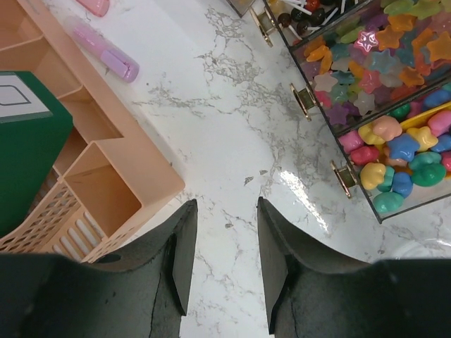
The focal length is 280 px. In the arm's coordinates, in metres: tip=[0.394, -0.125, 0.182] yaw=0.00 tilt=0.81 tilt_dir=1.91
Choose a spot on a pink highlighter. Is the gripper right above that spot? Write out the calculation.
Pink highlighter: at (106, 52)
Spot straight below the gripper: (279, 167)
Error right in the image ≈ -0.204 m
Error up in the image ≈ 0.136 m
Image right, in the arm's axes = (cos(yaw), sin(yaw)) = (cos(0.00), sin(0.00)) = (1.000, 0.000)
Image up, in the arm's axes = (-sin(yaw), cos(yaw)) = (0.000, 1.000)
Move = error right × image right + error up × image up = -0.204 × (1.000, 0.000) + 0.136 × (0.000, 1.000) = (-0.204, 0.136) m
Target = tip + move = (0.394, -0.125) + (-0.204, 0.136) = (0.190, 0.011) m
Length of the move = √((-0.204)² + 0.136²) = 0.245 m
Lined up (within 0.02 m)? 0.245 ≥ 0.02, so no
